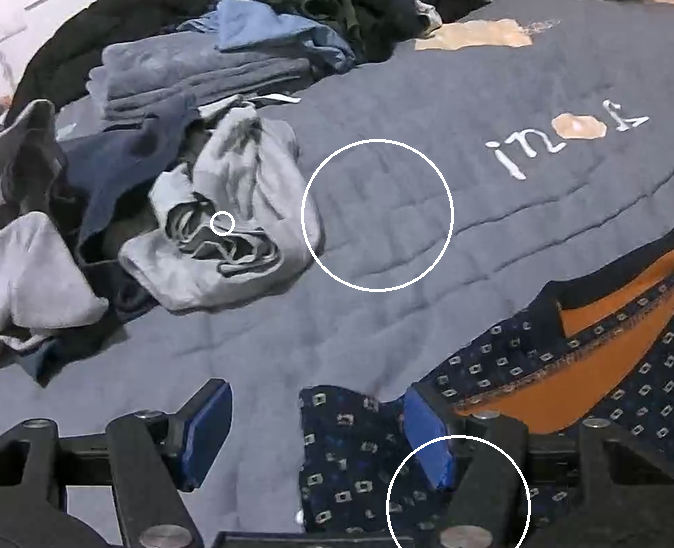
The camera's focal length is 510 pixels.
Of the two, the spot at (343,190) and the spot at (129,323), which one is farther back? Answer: spot at (343,190)
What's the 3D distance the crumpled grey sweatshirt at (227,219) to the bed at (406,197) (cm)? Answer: 14.6
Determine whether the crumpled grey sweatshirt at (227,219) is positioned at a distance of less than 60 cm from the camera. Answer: Yep
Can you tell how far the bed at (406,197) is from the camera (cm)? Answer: 41.8
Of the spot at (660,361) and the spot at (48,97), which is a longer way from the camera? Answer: spot at (48,97)
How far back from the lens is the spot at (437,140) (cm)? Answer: 48.7
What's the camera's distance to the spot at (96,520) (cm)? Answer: 24.2
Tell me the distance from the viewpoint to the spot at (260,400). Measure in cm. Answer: 28.8
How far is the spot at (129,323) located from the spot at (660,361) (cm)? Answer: 35.3
